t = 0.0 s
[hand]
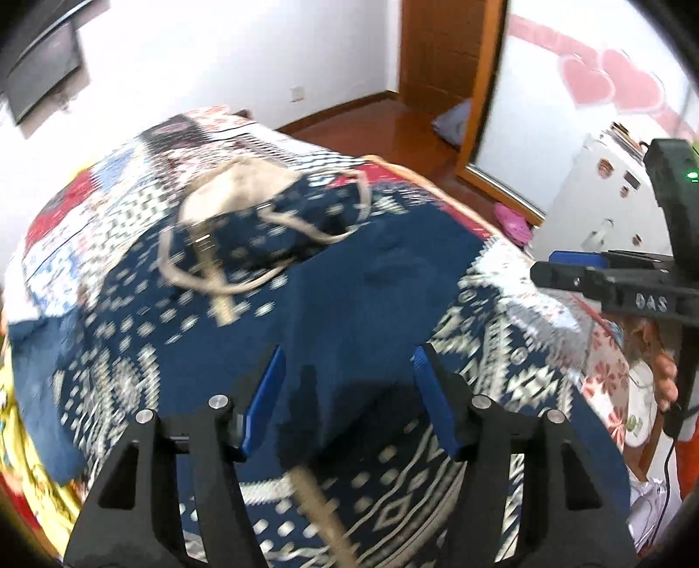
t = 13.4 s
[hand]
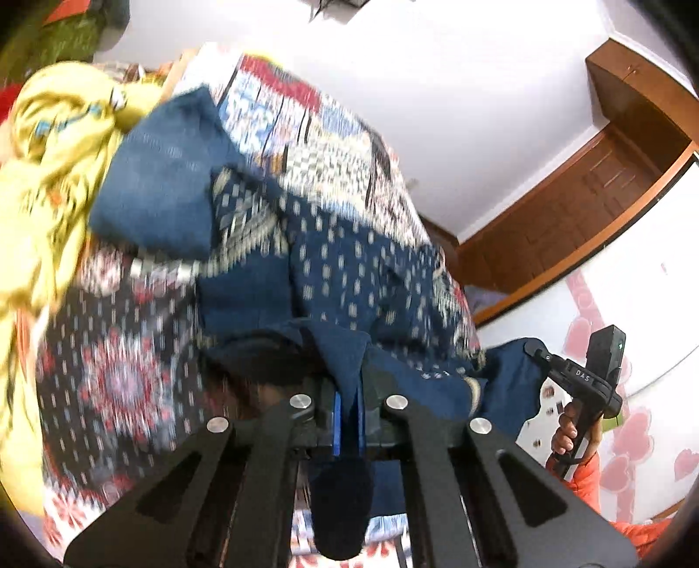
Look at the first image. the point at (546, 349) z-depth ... 17 cm
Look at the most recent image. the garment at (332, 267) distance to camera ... 32 cm
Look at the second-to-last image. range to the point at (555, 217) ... 62 cm
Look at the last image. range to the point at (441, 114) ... 132 cm
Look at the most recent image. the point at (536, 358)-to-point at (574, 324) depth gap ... 64 cm
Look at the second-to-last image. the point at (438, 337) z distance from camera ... 19 cm
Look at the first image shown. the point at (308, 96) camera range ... 136 cm
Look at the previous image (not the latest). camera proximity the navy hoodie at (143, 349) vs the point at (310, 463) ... The point at (310, 463)
